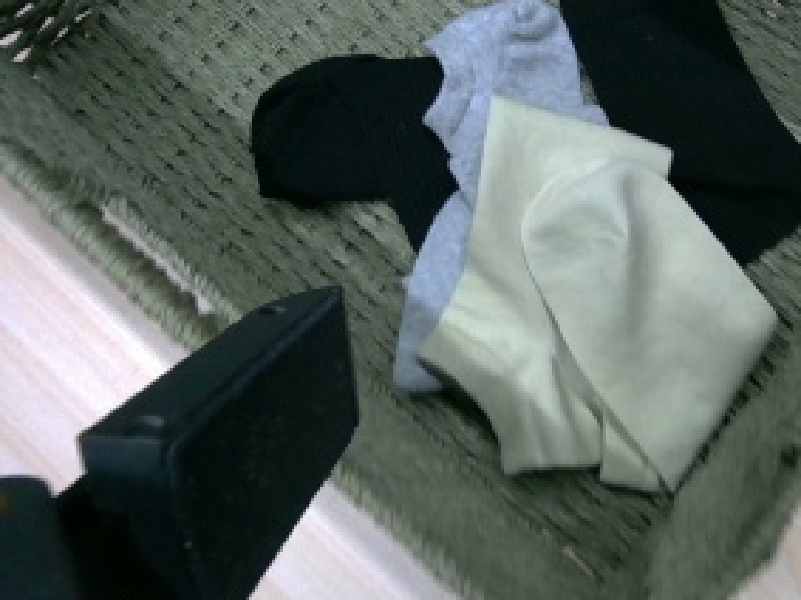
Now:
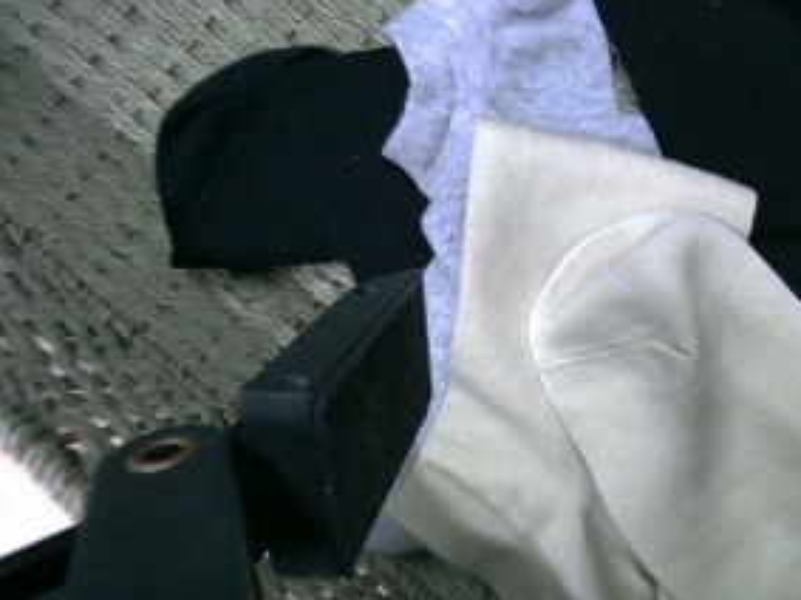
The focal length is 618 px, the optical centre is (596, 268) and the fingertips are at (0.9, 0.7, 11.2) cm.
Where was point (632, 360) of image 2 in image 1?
[588, 246]
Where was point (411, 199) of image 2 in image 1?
[439, 153]
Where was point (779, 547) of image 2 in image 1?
[686, 384]
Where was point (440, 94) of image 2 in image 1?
[464, 84]
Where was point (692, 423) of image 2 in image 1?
[627, 288]
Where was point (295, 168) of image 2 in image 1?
[356, 133]
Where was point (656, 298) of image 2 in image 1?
[605, 210]
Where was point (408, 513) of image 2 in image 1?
[433, 354]
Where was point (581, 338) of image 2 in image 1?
[555, 232]
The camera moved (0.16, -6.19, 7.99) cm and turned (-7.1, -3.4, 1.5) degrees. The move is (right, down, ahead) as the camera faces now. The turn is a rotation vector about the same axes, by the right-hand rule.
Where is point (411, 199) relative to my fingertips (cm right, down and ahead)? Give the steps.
Same point in image 1: (439, 153)
Lens distortion: small
Without the rotation = (439, 153) rotated by (7.1, 3.4, -1.5) degrees = (469, 77)
Shift in y = 77 − 199 = -122 px
Pixels from centre = 77 − 268 = -191 px
Depth = (focal length × move down − pixels from centre × move ahead) ÷ shift = (618 × (-6.19) − (-191) × 7.99) ÷ (-122) = (-3825.42 − (-1526.09)) ÷ (-122) = -2299.33 ÷ (-122) = 18.8 cm
Right of the camera = (x − centre x) × depth ÷ focal length = (411 − 596) × 18.8 ÷ 618 = -5.6 cm
Down from the camera = (y − centre y) × depth ÷ focal length = (199 − 268) × 18.8 ÷ 618 = -2.1 cm
From the fingertips = (right, down, depth) − fingertips = (-5.6, -2.1, 18.8) − (0.9, 0.7, 11.2) = (-6.5, -2.8, 7.6) cm
Between the fingers? no
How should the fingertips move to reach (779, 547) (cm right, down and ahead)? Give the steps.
Same point in image 1: (686, 384)
Lens distortion: small
Without the rotation = (686, 384) rotated by (7.1, 3.4, -1.5) degrees = (724, 304)
Shift in y = 304 − 547 = -243 px
Pixels from centre = 304 − 268 = 36 px
Depth = (focal length × move down − pixels from centre × move ahead) ÷ shift = (618 × (-6.19) − 36 × 7.99) ÷ (-243) = (-3825.42 − 287.64) ÷ (-243) = -4113.06 ÷ (-243) = 16.9 cm
Right of the camera = (x − centre x) × depth ÷ focal length = (779 − 596) × 16.9 ÷ 618 = 5.0 cm
Down from the camera = (y − centre y) × depth ÷ focal length = (547 − 268) × 16.9 ÷ 618 = 7.6 cm
From the fingertips = (right, down, depth) − fingertips = (5.0, 7.6, 16.9) − (0.9, 0.7, 11.2) = (4.1, 6.9, 5.7) cm
Between the fingers? no
